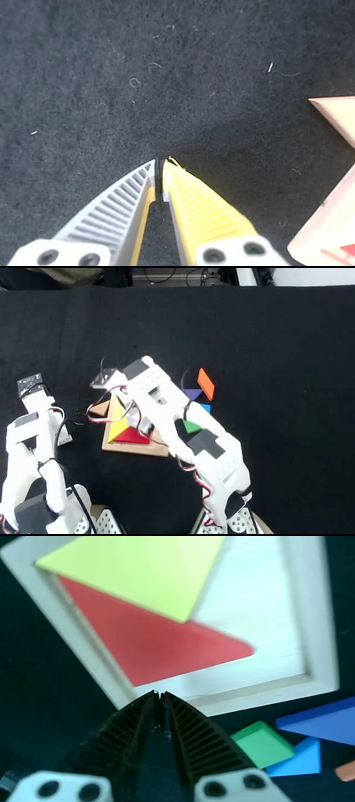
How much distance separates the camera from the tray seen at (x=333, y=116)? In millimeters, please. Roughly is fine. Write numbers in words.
one hundred fifteen millimetres
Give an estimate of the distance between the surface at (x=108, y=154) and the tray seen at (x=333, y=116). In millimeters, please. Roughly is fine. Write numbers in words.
one hundred seven millimetres
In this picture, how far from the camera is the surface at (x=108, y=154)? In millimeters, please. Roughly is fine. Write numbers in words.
one hundred twenty-six millimetres
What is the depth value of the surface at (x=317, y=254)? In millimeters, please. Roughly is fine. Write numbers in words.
one hundred twenty-five millimetres
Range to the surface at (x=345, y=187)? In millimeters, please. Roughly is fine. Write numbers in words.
one hundred twenty-two millimetres
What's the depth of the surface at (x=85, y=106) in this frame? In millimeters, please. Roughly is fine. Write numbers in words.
one hundred twenty millimetres
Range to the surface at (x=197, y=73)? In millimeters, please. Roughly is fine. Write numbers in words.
one hundred fifteen millimetres
